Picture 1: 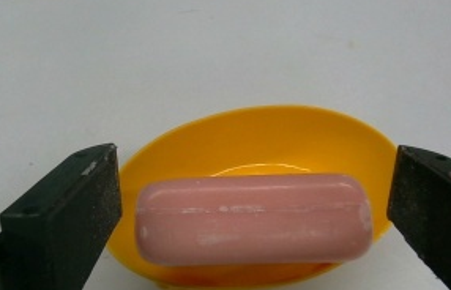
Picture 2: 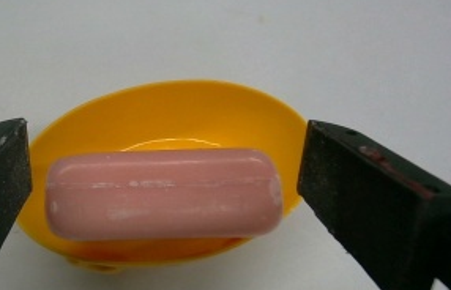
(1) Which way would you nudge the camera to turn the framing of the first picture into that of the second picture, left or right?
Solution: Right.
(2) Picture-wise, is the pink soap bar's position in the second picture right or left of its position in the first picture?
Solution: Left.
